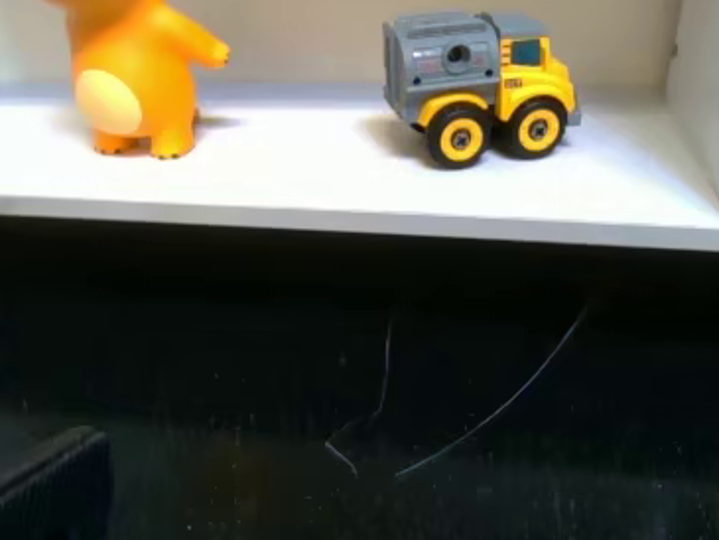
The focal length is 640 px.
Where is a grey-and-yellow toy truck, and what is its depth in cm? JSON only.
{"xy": [479, 79], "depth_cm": 31.5}
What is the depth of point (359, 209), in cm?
30.2
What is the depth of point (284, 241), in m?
0.462
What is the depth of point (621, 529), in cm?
25.7
